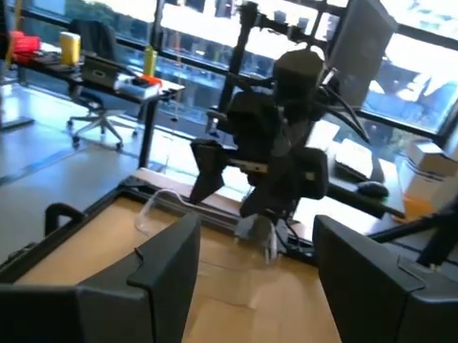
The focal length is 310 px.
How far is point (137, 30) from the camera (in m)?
3.341
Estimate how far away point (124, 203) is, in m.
0.758
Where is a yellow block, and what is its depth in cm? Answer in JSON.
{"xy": [69, 38], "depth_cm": 206.1}
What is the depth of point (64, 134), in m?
3.017
